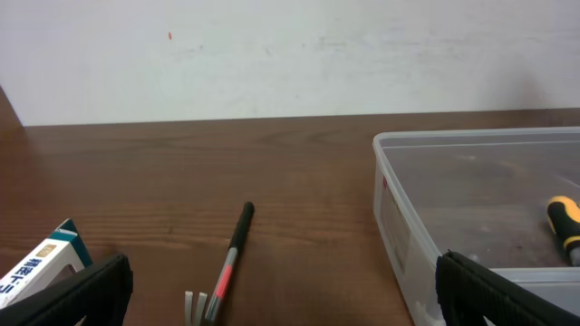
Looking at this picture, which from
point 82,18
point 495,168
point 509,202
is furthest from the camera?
point 82,18

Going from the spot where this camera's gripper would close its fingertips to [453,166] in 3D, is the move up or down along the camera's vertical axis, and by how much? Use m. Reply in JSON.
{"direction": "up", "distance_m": 0.031}

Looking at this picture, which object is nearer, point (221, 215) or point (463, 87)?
point (221, 215)

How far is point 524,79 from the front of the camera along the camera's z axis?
21.96 inches

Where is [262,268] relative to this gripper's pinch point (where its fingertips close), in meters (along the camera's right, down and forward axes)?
(-0.029, 0.074, 0.206)

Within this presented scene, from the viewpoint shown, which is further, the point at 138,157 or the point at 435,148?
the point at 138,157

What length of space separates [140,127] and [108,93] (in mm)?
87

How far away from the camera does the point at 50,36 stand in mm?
523

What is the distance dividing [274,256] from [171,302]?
0.349 feet

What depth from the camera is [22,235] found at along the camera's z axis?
34.8cm

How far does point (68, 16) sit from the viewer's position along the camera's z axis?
506 millimetres

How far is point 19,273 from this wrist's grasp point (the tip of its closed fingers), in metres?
0.23

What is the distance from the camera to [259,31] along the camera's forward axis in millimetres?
515

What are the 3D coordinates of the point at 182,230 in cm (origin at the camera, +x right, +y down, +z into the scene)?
(-13.0, 8.0, 35.1)

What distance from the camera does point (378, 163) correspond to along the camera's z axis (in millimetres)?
288

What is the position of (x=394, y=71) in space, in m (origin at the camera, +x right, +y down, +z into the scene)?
(0.193, -0.174, 0.551)

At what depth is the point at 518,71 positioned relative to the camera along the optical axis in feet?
1.81

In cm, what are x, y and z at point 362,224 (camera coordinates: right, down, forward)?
(8.4, 7.2, 35.0)

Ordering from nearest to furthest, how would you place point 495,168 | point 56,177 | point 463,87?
point 495,168 < point 56,177 < point 463,87

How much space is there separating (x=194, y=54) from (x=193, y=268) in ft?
1.29

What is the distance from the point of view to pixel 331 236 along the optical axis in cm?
33.5

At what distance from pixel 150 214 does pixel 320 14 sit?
413 millimetres

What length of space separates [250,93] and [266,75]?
49 millimetres

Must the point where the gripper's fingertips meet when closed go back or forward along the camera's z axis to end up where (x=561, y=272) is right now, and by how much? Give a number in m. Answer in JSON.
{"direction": "forward", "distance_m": 0.094}

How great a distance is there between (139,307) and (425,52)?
575 mm

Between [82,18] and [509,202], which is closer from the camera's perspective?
[509,202]

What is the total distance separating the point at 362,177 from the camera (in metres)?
0.43
